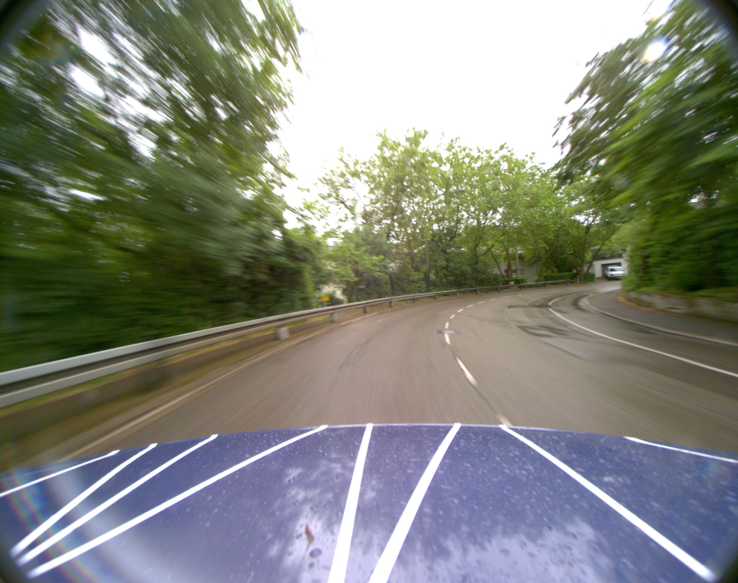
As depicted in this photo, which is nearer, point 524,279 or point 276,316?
point 276,316

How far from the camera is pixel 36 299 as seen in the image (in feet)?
15.7

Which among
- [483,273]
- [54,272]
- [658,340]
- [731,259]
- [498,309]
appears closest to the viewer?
[54,272]

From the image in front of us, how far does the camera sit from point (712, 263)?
8.40 metres

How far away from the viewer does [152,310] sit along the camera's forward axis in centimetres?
710

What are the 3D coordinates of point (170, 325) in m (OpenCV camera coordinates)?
(-5.88, 0.92, 7.64)

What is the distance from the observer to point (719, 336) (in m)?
6.95

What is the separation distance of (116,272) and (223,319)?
3.25m

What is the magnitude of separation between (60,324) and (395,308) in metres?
15.4

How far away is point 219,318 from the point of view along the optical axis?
9.39 meters

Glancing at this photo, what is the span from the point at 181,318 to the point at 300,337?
11.8ft

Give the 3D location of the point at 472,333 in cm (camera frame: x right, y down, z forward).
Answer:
(360, 137, 912)

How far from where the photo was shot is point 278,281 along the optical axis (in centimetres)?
1289

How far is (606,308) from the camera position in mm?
12992

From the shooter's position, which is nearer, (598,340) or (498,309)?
(598,340)

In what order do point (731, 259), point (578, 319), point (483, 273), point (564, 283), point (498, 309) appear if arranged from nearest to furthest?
point (731, 259) < point (578, 319) < point (498, 309) < point (483, 273) < point (564, 283)

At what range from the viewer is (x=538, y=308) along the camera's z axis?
15024 mm

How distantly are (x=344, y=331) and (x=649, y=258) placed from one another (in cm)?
1479

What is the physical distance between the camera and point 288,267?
39.2 feet

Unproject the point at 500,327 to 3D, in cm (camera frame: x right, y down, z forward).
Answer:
(505, 128, 1003)

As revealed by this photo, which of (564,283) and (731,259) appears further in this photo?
(564,283)

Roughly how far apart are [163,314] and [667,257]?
18.9m

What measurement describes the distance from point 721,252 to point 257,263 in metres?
15.6
